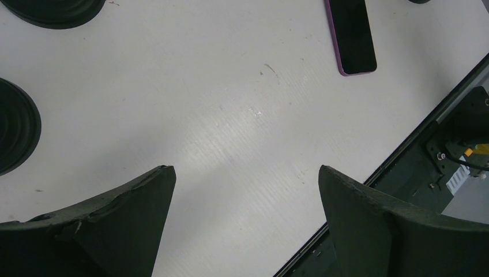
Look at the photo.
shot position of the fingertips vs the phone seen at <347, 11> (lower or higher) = lower
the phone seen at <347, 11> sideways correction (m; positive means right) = 0.160
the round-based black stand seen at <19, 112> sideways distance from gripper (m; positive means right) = -0.246
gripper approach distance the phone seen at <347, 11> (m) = 0.336
